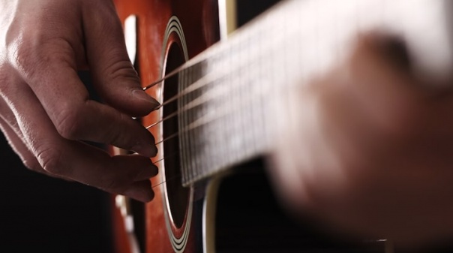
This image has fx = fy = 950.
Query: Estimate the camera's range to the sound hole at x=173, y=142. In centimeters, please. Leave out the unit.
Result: 51.4
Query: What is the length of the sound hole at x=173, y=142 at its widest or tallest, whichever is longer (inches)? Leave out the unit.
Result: 3.9
